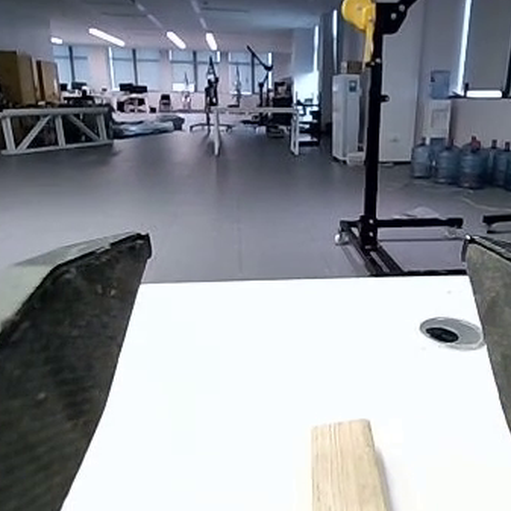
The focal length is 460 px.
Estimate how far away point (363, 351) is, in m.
0.389
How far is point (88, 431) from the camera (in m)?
0.072
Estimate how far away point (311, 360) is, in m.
0.375
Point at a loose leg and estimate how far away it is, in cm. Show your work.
Position in the image: (351, 481)
Opposite edges: (311, 481), (384, 478)
Size in pixels = sqrt((384 - 311)^2 + (481 - 478)^2) = 73 px
Physical size ≈ 3.7 cm
Distance = focal length * physical size / size in pixels = 460 * 3.7 / 73 = 23.3 cm
